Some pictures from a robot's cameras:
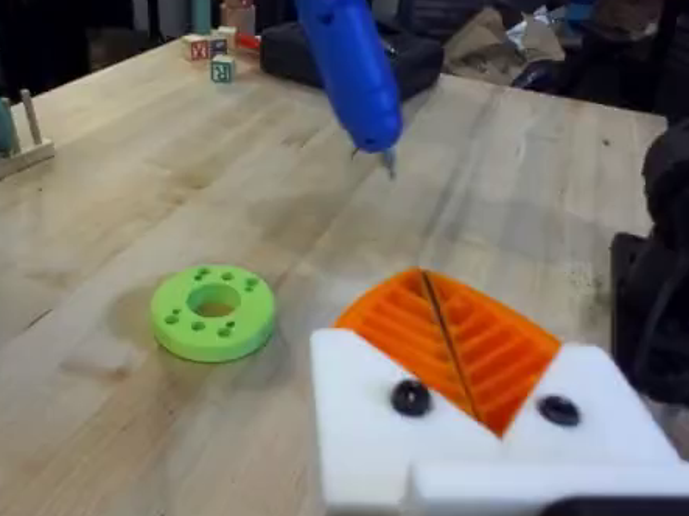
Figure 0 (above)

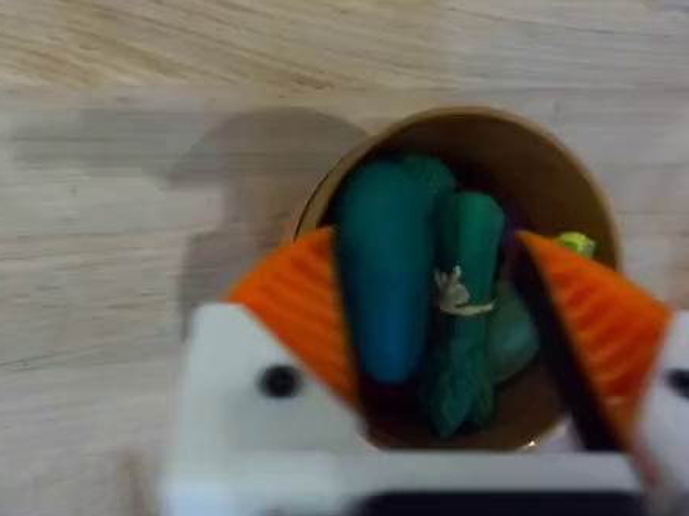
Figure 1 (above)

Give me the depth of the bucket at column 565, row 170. approx. 265 mm
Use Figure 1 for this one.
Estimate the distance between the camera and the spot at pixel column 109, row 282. approx. 278 mm
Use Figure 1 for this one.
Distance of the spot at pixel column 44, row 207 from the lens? approx. 271 mm
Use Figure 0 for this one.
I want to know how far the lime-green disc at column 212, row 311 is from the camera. approx. 409 mm
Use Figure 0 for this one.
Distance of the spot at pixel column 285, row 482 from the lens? approx. 313 mm
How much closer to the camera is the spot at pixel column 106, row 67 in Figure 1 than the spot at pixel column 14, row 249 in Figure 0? 162 mm
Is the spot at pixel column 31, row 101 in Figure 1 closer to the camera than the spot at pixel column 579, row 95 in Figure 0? yes
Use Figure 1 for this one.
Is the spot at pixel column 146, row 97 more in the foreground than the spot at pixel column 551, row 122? yes
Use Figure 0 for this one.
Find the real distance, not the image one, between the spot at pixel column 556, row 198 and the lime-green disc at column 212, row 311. approx. 402 mm
